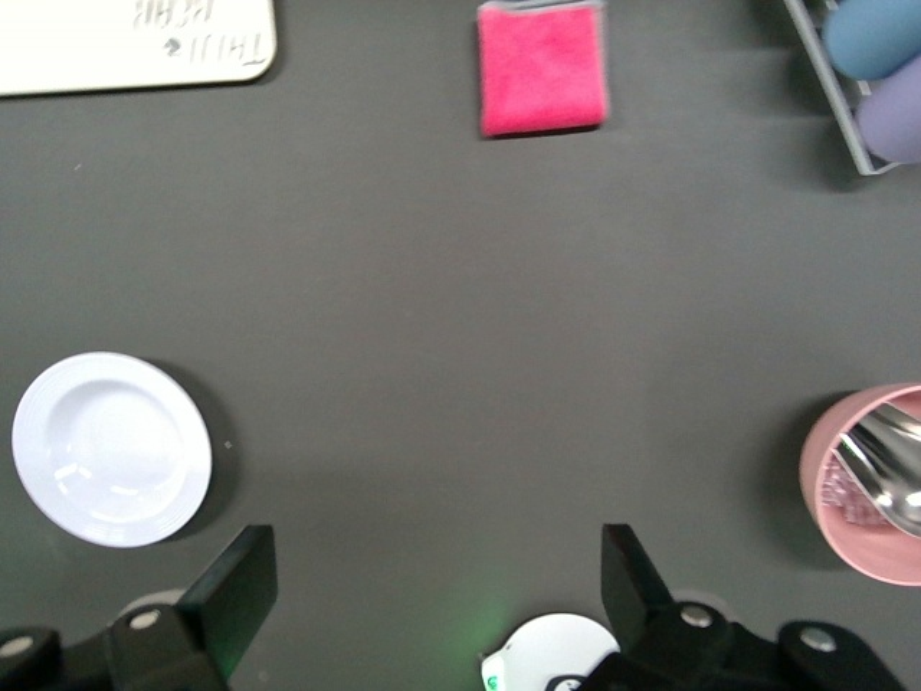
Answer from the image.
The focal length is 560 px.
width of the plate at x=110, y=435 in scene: 0.221 metres
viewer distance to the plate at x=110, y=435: 0.626 metres
